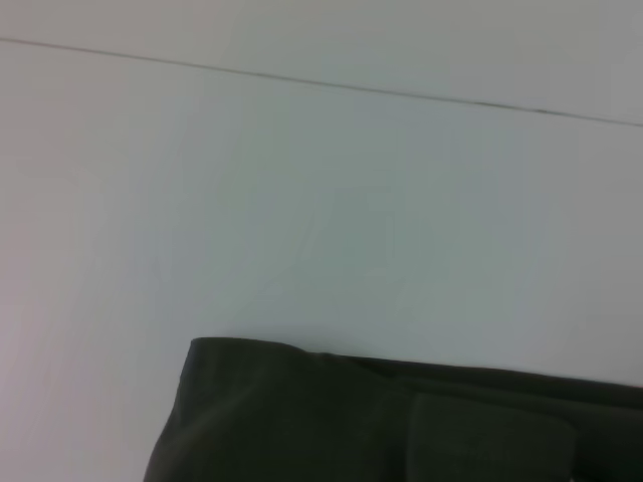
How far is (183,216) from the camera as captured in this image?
36.0 centimetres

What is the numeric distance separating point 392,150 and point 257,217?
0.280 feet

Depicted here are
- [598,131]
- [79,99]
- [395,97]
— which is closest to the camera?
[598,131]

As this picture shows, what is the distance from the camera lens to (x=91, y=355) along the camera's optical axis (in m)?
0.325

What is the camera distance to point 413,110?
13.96 inches

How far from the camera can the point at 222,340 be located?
0.997 feet

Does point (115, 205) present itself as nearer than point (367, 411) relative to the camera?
No

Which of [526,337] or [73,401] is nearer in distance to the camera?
[526,337]

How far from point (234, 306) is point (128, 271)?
0.075m

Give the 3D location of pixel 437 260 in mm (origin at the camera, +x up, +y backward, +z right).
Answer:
(-9, -298, 54)

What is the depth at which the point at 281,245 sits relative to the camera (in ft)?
1.085

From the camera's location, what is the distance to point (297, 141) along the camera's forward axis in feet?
1.204

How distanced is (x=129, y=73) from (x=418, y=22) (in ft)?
0.683

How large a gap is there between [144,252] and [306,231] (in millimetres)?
98

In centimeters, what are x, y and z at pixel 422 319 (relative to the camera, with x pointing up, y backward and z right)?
(-3.6, -28.2, 4.4)

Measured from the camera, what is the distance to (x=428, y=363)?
269 millimetres

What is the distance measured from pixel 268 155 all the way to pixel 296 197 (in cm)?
3.9

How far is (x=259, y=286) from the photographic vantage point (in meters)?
0.321

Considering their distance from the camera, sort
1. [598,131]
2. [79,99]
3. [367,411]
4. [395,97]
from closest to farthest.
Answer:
[367,411]
[598,131]
[395,97]
[79,99]

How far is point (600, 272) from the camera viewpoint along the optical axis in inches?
10.56

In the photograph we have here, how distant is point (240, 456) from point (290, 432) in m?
0.023

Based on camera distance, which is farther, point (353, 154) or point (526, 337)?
point (353, 154)

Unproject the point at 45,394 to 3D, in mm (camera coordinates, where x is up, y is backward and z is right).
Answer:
(-79, -321, -147)
